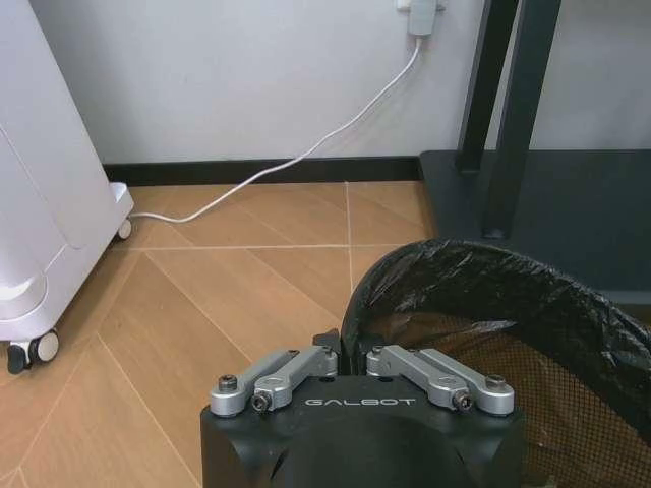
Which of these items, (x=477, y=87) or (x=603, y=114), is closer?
(x=477, y=87)

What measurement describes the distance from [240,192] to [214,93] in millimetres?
219

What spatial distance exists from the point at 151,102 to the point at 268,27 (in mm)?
296

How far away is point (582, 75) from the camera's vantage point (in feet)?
2.588

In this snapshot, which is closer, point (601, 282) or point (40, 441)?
point (40, 441)

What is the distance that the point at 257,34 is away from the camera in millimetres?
750

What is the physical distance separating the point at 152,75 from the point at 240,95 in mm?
178

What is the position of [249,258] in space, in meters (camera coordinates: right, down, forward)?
(-0.146, 0.016, 0.749)

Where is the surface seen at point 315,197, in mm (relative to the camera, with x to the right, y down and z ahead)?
(-28, -117, 901)

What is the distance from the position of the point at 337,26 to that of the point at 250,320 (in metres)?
0.555

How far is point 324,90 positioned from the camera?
2.681ft

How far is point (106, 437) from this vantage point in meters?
0.498

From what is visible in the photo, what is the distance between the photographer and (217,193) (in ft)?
3.039

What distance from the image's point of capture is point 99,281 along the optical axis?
28.15 inches

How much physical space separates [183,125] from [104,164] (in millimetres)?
230

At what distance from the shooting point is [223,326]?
0.628 meters

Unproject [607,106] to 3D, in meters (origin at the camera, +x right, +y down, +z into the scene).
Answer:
(0.580, -0.300, 0.827)

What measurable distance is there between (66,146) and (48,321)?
0.259 metres

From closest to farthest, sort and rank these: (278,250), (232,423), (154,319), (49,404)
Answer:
(232,423)
(49,404)
(154,319)
(278,250)

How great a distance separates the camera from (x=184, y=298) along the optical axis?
0.676 m

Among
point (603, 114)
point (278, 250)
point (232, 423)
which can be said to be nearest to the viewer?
point (232, 423)

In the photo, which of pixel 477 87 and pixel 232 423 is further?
pixel 477 87

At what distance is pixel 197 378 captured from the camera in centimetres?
55.9
